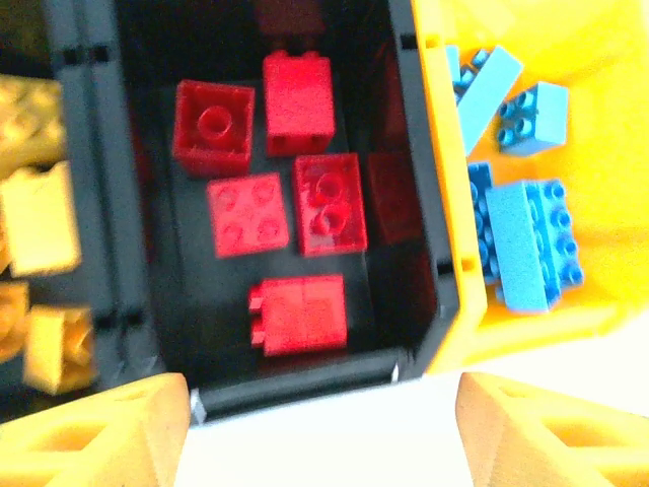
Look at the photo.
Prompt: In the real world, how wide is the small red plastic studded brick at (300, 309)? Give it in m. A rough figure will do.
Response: Around 0.04 m

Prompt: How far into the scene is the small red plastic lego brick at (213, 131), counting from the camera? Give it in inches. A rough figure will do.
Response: Around 7 in

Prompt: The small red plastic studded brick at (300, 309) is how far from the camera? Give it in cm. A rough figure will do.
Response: Around 18 cm

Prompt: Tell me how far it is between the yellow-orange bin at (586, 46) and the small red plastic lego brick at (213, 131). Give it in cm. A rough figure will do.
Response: Around 19 cm

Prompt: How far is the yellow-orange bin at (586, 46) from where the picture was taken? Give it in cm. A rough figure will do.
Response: Around 20 cm

